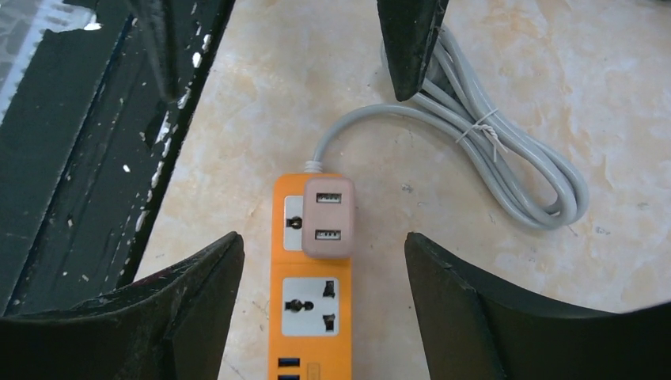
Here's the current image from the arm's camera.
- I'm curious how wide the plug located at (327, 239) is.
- 2.5 cm
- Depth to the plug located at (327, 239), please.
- 16.6 cm
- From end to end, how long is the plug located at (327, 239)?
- 4.0 cm
